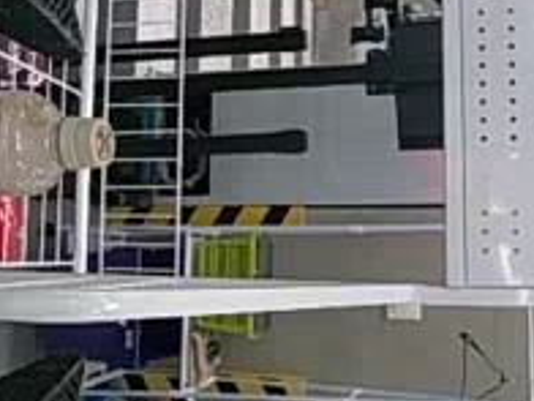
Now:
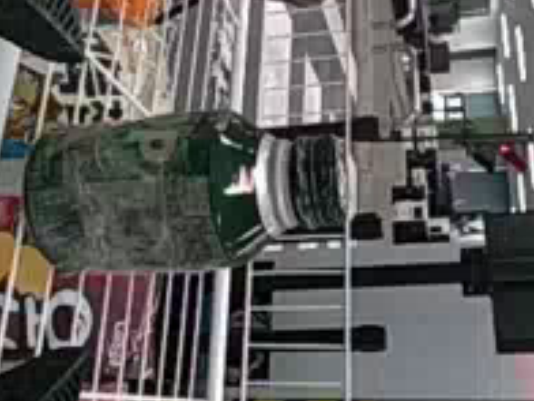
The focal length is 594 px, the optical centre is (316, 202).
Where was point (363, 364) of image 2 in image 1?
[291, 168]
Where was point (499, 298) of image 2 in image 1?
[403, 97]
